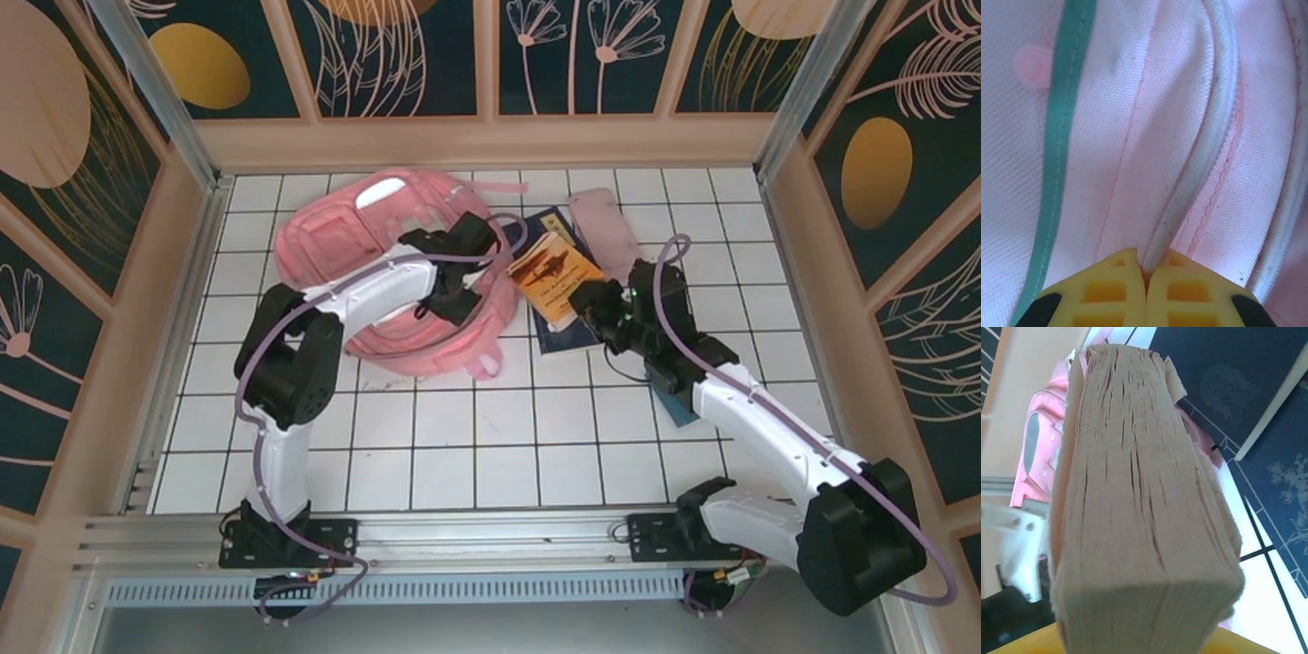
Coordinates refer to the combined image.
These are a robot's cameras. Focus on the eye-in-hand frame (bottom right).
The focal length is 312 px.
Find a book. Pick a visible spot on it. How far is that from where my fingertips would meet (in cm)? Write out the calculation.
Where the fingertips would meet: at (1128, 628), depth: about 9.3 cm
Book: at (1138, 479), depth: about 5.9 cm
Forward = object depth - fingertip depth = 5.9 - 9.3 = -3.4 cm
Right of the fingertips: about 0.1 cm
Down from the fingertips: about -4.1 cm
Total distance = sqrt(forward^2 + right^2 + down^2) = sqrt((-3.4)^2 + 0.1^2 + (-4.1)^2) = 5.3 cm
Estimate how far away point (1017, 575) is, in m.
0.25
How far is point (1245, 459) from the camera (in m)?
0.24
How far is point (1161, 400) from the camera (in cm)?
7.8
